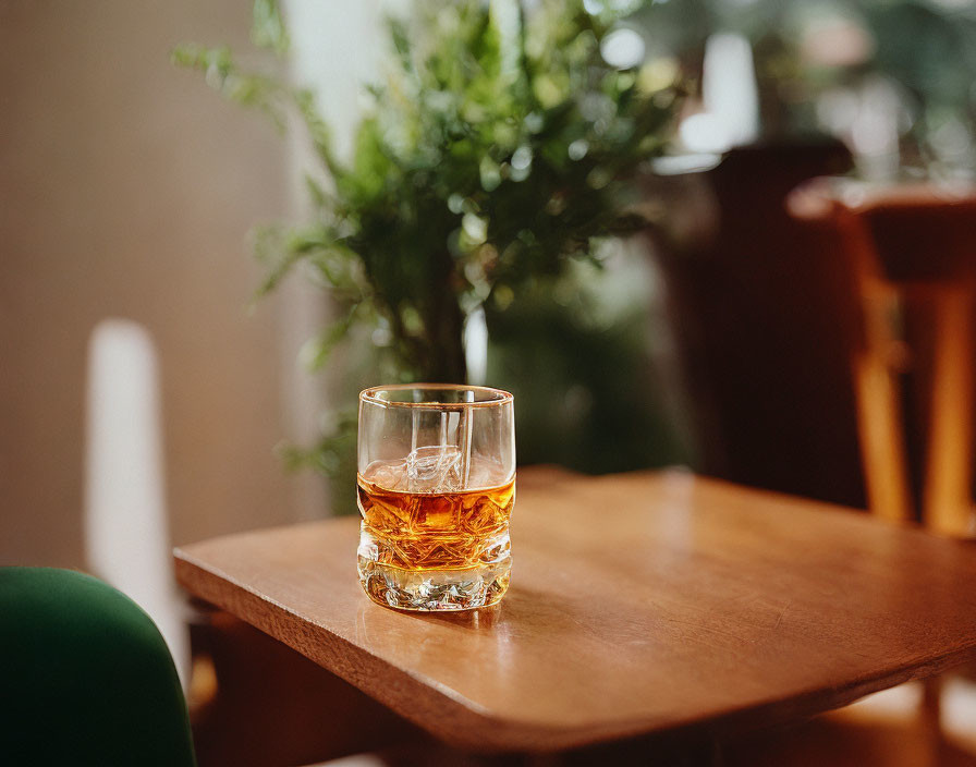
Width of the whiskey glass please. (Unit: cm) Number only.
7

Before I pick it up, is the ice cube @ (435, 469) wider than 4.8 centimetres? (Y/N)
N

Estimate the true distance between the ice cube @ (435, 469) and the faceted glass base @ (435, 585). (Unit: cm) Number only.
5

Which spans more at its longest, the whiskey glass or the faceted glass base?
whiskey glass

